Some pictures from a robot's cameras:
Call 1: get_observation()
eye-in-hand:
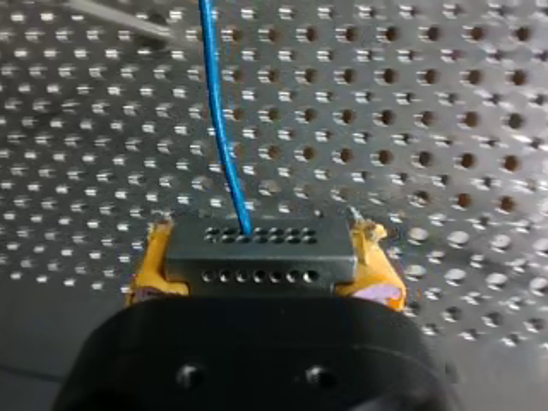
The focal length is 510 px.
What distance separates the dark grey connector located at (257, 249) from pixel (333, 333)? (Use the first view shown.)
Roughly 3.8 cm.

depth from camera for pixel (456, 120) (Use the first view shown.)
Roughly 25.7 cm.

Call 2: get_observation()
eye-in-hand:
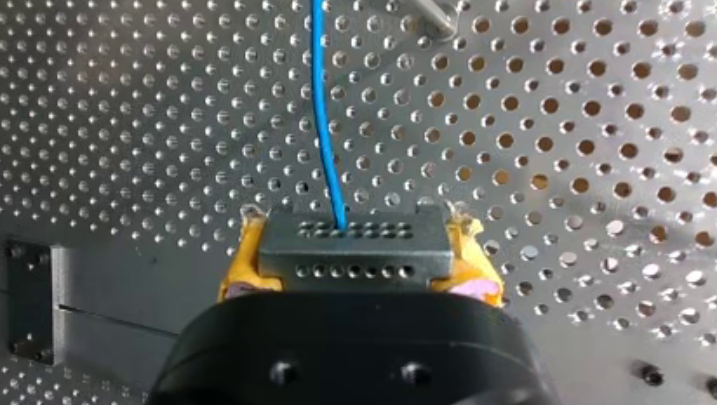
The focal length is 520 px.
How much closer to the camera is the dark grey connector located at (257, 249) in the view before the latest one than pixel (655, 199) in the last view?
15.1 cm.

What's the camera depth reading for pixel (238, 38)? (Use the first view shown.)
Roughly 27.3 cm.

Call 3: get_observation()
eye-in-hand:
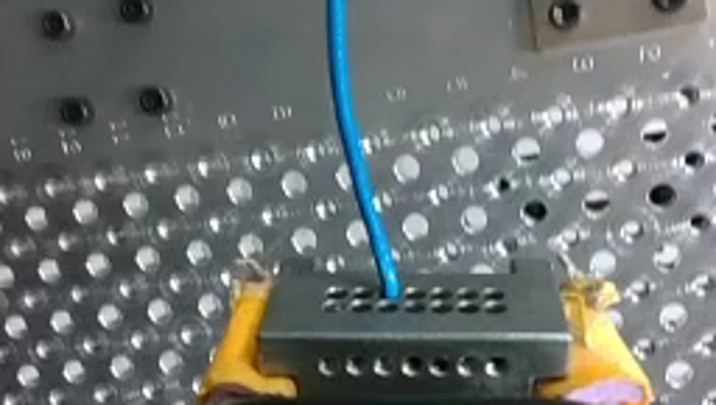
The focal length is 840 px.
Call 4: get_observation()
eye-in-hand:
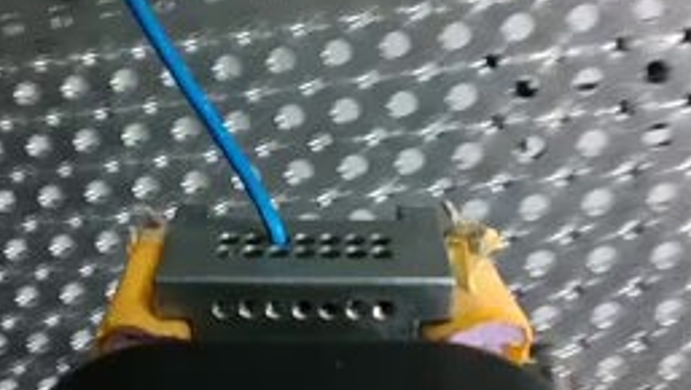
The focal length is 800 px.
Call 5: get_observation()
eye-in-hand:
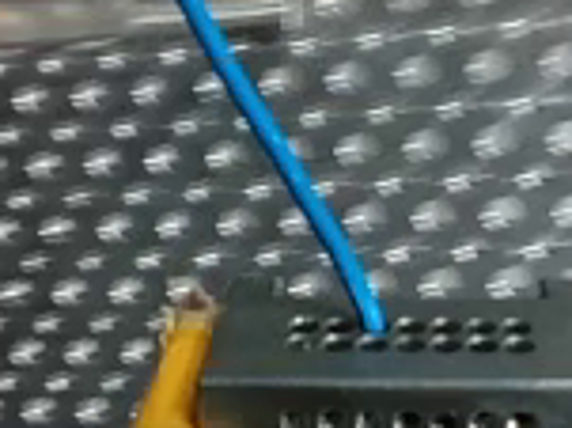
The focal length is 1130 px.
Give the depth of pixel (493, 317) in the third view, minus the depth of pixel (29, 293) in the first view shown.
-22.0 cm.

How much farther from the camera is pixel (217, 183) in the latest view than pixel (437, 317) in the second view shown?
25.6 cm.

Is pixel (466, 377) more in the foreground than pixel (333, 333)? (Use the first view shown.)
Nope.

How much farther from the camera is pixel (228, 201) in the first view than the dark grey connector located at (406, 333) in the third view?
18.0 cm.

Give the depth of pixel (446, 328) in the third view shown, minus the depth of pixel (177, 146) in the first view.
-18.0 cm.

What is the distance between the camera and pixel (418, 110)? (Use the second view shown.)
Roughly 30.0 cm.

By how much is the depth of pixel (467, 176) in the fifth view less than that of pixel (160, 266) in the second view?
6.5 cm.

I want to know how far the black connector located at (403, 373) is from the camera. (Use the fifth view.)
Roughly 11.4 cm.

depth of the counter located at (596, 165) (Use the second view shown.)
Roughly 27.3 cm.

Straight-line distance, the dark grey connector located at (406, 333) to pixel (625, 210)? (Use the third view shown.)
Roughly 17.3 cm.

